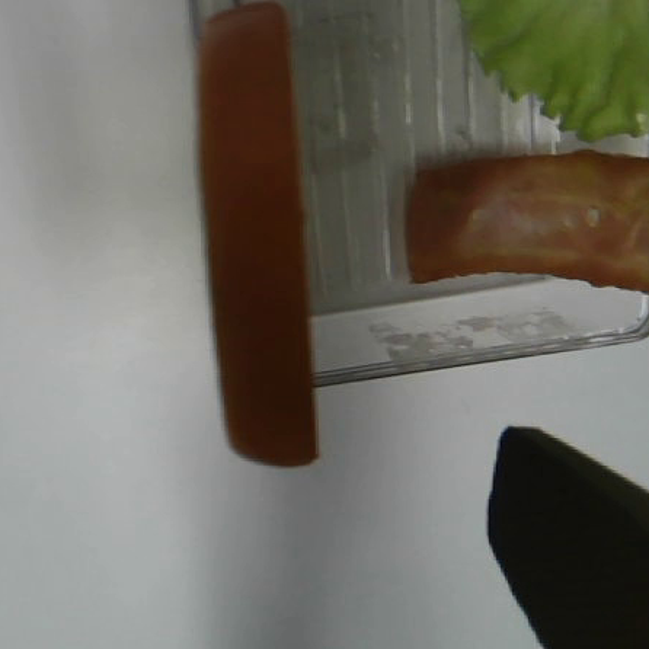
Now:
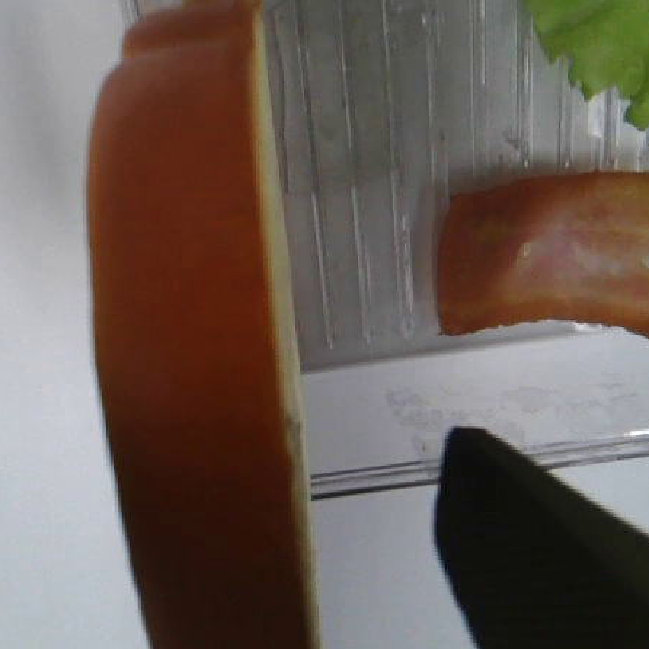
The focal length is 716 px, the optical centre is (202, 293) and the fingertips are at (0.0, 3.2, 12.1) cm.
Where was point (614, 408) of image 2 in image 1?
[542, 325]
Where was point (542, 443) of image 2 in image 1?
[486, 346]
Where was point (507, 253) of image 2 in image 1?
[460, 218]
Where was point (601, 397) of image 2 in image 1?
[532, 320]
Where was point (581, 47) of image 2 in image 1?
[508, 63]
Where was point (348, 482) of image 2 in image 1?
[340, 376]
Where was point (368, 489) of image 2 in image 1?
[355, 382]
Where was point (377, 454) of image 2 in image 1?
[361, 360]
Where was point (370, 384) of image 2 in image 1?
[356, 322]
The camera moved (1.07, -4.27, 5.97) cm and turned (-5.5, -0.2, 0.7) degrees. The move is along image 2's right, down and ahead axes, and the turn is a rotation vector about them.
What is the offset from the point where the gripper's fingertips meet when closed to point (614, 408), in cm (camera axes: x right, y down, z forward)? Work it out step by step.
In image 1: (542, 325)
Lens distortion: small
With the camera's turn undone = (542, 325) rotated by (5.5, 0.2, -0.7) degrees = (545, 252)
Parallax in y = 252 - 408 = -156 px
Pixels from centre = 252 - 293 = -41 px
Depth = (focal length * move down - pixels from centre * move ahead) / parallax = (716 * (-4.27) - (-41) * 5.97) / (-156) = (-3057.32 - (-244.77)) / (-156) = -2812.55 / (-156) = 18.0 cm
Right of the camera = (x - centre x) * depth / focal length = (614 - 202) * 18.0 / 716 = 10.4 cm
Down from the camera = (y - centre y) * depth / focal length = (408 - 293) * 18.0 / 716 = 2.9 cm
Offset = (right, down, depth) - fingertips = (10.4, 2.9, 18.0) - (0.0, 3.2, 12.1) = (10.4, -0.3, 5.9) cm
Between the fingers? no
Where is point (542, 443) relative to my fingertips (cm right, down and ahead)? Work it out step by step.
In image 1: (486, 346)
Lens distortion: small
With the camera's turn undone = (486, 346) rotated by (5.5, 0.2, -0.7) degrees = (488, 274)
Parallax in y = 274 - 443 = -169 px
Pixels from centre = 274 - 293 = -19 px
Depth = (focal length * move down - pixels from centre * move ahead) / parallax = (716 * (-4.27) - (-19) * 5.97) / (-169) = (-3057.32 - (-113.43)) / (-169) = -2943.89 / (-169) = 17.4 cm
Right of the camera = (x - centre x) * depth / focal length = (542 - 202) * 17.4 / 716 = 8.3 cm
Down from the camera = (y - centre y) * depth / focal length = (443 - 293) * 17.4 / 716 = 3.6 cm
Offset = (right, down, depth) - fingertips = (8.3, 3.6, 17.4) - (0.0, 3.2, 12.1) = (8.3, 0.4, 5.3) cm
Between the fingers? no
